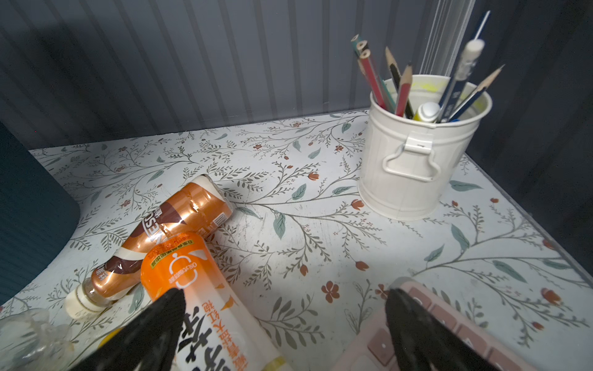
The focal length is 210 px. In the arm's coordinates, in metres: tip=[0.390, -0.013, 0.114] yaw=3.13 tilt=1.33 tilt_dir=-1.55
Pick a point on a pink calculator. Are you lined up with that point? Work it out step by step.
Pink calculator: pixel (369, 354)
Spot straight below the gripper: (298, 359)
Offset right in the image ≈ 0.051 m
Offset up in the image ≈ -0.002 m
Image right, in the arm's axes = (cos(yaw), sin(yaw)) = (cos(3.13), sin(3.13)) = (-1.000, 0.012)
Image up, in the arm's axes = (-sin(yaw), cos(yaw)) = (-0.012, -1.000)
Move = offset right × image right + offset up × image up = 0.051 × (-1.000, 0.012) + (-0.002) × (-0.012, -1.000) = (-0.051, 0.003) m
New position = tip + move = (0.390, -0.013) + (-0.051, 0.003) = (0.339, -0.010) m
Length of the move = √((-0.051)² + 0.003²) = 0.051 m
Lined up (within 0.02 m)? 0.051 ≥ 0.02, so no
